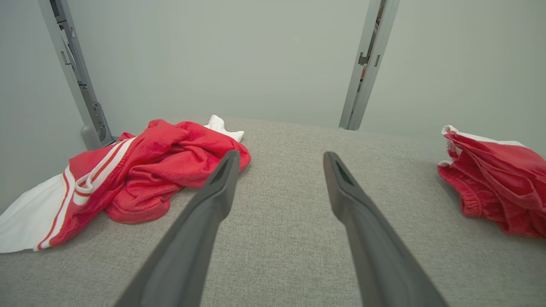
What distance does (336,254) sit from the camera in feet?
0.67

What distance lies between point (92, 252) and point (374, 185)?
33.5 centimetres

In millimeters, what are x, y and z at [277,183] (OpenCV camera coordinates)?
(6, 50, 281)

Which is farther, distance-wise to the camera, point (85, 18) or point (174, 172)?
point (85, 18)

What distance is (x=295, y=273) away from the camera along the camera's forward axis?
0.19 meters

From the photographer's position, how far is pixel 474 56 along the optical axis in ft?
1.98

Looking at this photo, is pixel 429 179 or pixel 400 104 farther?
pixel 400 104

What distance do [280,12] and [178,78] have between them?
413 millimetres

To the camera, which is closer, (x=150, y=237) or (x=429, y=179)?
(x=150, y=237)

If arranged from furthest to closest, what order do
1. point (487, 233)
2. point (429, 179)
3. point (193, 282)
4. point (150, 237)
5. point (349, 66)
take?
point (349, 66), point (429, 179), point (487, 233), point (150, 237), point (193, 282)

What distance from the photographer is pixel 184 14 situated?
0.63m

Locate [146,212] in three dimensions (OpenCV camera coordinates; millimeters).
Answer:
(-133, 69, 215)

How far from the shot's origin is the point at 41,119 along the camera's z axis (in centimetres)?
49.9

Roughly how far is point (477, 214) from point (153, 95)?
931mm

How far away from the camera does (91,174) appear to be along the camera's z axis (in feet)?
0.68

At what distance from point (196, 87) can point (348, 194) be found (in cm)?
77.4

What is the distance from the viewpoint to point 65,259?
185 millimetres

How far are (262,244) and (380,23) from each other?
2.243 feet

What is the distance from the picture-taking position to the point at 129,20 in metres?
0.66

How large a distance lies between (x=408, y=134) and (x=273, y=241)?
75.0 centimetres

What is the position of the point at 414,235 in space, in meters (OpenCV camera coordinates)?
(0.157, 0.099, 0.227)

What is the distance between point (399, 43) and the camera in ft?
2.01

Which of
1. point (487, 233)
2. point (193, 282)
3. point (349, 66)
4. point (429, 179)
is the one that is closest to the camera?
point (193, 282)
